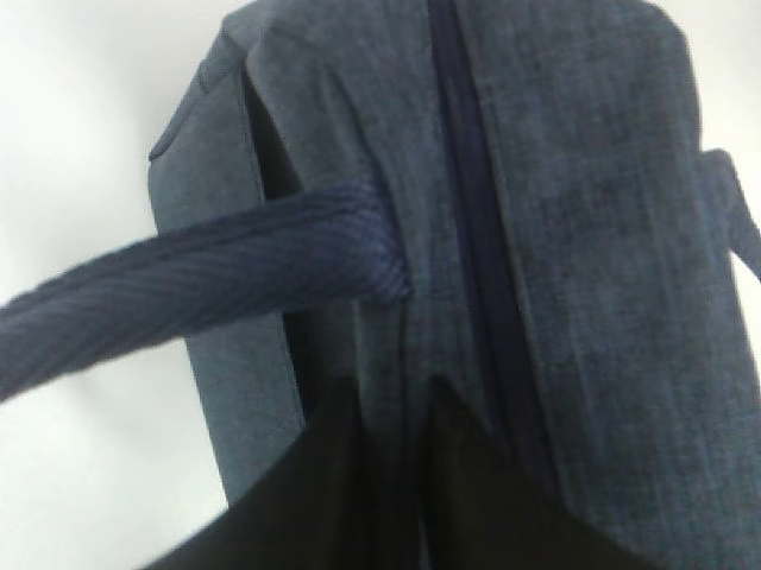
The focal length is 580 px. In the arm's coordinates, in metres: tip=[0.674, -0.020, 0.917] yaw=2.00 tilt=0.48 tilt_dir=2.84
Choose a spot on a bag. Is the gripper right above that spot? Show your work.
Bag: at (583, 343)
Where the gripper would land: (281, 330)
Offset right in the image ≈ 0.033 m
Offset up in the image ≈ 0.017 m (as if seen from straight overhead; perspective puts the point's pixel below the landing spot)
Image right, in the arm's axes = (cos(yaw), sin(yaw)) = (cos(2.00), sin(2.00)) = (-0.416, 0.909)
Image up, in the arm's axes = (-sin(yaw), cos(yaw)) = (-0.909, -0.416)
Move = offset right × image right + offset up × image up = 0.033 × (-0.416, 0.909) + 0.017 × (-0.909, -0.416) = (-0.029, 0.023) m
Goal = tip + move = (0.674, -0.020) + (-0.029, 0.023) = (0.645, 0.003) m
Length of the move = √((-0.029)² + 0.023²) = 0.037 m
Lined up (within 0.02 m)? 0.037 ≥ 0.02, so no
